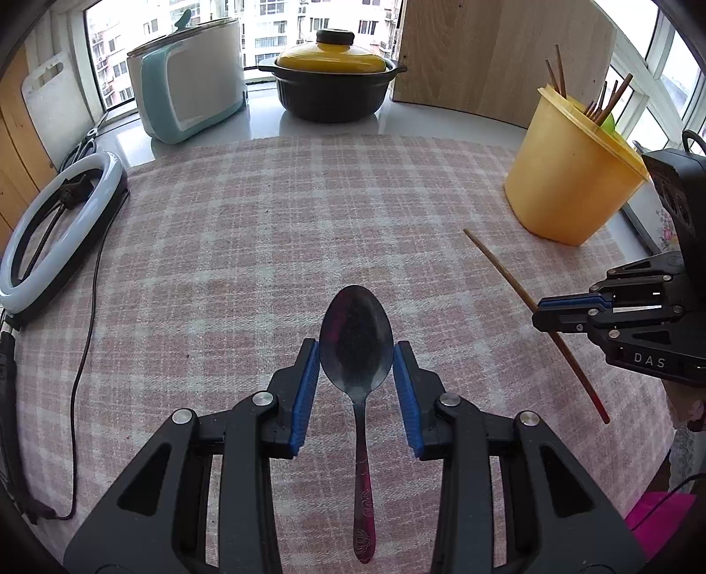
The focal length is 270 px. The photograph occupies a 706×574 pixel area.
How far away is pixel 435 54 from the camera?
12.34 inches

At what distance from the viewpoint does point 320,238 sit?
20.9 centimetres

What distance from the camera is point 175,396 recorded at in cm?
13.4

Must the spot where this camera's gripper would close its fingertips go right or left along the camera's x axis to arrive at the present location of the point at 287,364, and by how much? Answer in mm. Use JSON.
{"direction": "left", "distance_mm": 41}

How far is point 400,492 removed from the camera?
0.400ft

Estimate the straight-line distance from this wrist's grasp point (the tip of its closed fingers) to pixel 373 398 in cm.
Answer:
4.4

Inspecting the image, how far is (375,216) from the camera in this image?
227mm

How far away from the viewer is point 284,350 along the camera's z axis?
162mm

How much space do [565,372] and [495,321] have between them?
0.086 metres

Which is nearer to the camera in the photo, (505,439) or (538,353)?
(505,439)

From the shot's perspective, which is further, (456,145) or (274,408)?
(456,145)

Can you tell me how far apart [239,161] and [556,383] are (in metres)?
0.365

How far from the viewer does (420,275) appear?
20.2 cm

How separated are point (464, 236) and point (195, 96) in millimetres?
349

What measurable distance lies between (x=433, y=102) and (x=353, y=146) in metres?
0.237

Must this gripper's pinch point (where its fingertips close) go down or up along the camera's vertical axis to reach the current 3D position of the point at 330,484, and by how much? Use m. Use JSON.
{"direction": "down", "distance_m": 0.082}

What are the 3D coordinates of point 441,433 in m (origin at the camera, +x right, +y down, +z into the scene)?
(0.026, 0.046, 0.069)

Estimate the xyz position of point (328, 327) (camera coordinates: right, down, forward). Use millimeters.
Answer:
(-11, 22, 121)

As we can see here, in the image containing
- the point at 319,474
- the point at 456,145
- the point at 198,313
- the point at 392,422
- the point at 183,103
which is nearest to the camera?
the point at 319,474

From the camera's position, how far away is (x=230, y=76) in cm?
25.9

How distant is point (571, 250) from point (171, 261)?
0.409m

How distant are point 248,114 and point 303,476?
41.6 centimetres

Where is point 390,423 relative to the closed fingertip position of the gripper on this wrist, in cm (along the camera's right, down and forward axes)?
(2.2, 5.1, 1.5)

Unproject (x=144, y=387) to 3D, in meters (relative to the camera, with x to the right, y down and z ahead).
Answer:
(-0.142, 0.073, 0.132)

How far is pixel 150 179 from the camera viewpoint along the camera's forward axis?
0.230 m

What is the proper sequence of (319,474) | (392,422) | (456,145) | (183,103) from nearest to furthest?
(319,474) → (392,422) → (183,103) → (456,145)

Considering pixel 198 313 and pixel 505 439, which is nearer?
pixel 505 439
